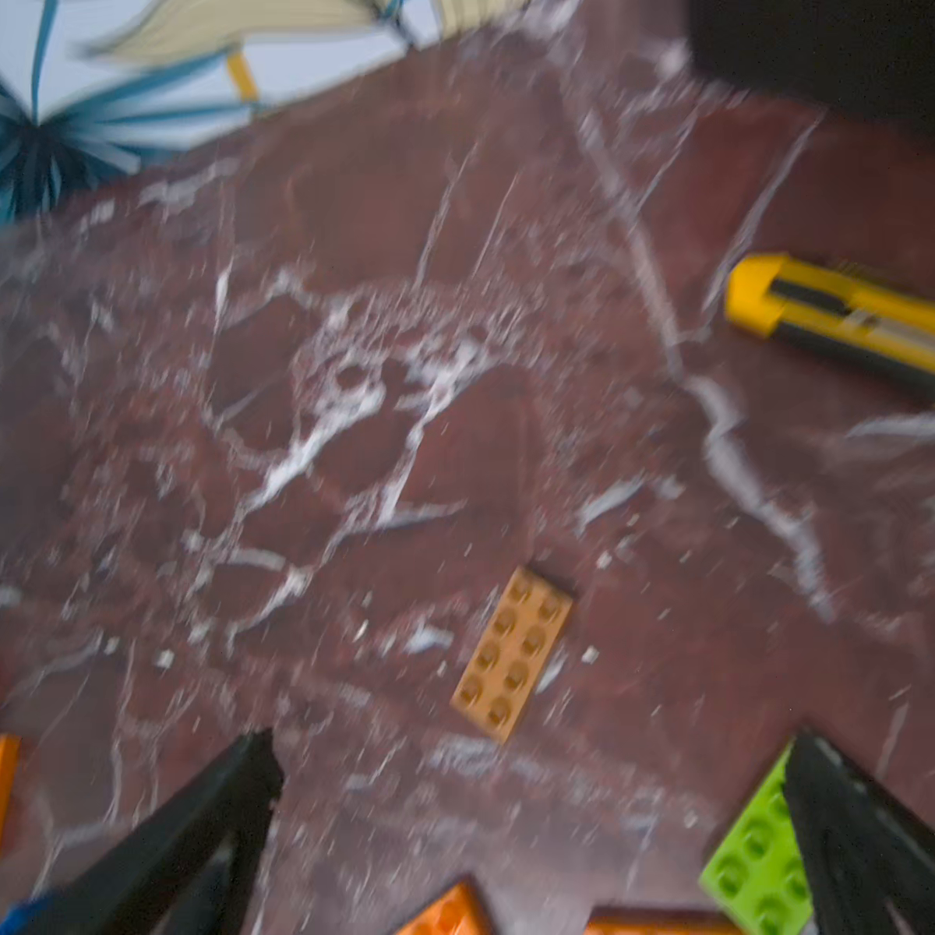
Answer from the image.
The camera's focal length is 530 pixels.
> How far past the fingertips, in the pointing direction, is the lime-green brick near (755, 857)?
Roughly 4.8 centimetres.
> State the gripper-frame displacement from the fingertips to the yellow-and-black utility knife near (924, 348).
15.5 centimetres to the right, 3.2 centimetres up and 14.2 centimetres forward in the hand's frame.
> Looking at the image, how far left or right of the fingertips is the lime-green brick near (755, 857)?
For the lime-green brick near (755, 857): 8.2 centimetres to the right.
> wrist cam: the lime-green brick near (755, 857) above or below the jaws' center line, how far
The lime-green brick near (755, 857) is 11.8 centimetres down.
